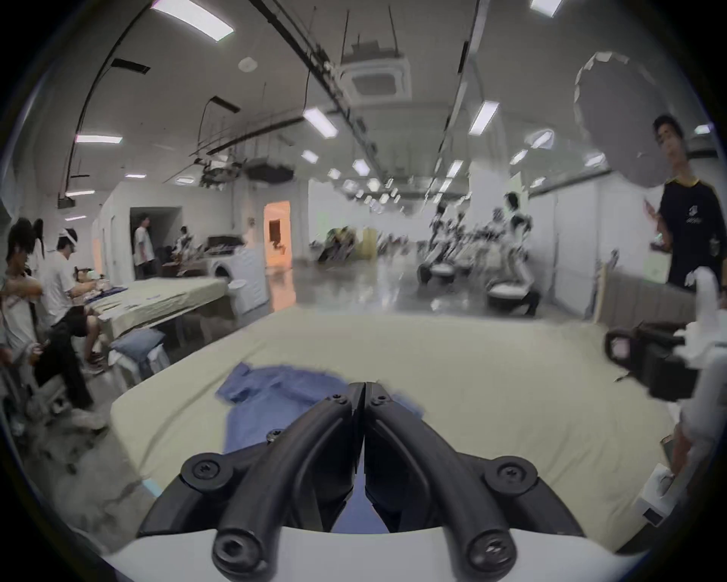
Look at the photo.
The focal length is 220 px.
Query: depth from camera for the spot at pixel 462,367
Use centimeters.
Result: 60.9 centimeters.
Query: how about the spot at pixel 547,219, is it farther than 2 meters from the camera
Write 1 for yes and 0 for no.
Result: 1
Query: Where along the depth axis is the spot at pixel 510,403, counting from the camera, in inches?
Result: 16.4 inches.
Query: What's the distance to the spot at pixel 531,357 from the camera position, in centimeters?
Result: 60.6 centimeters.
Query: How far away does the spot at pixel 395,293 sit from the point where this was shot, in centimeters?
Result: 354.3 centimeters.
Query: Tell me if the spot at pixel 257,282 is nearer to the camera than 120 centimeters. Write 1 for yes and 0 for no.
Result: 0
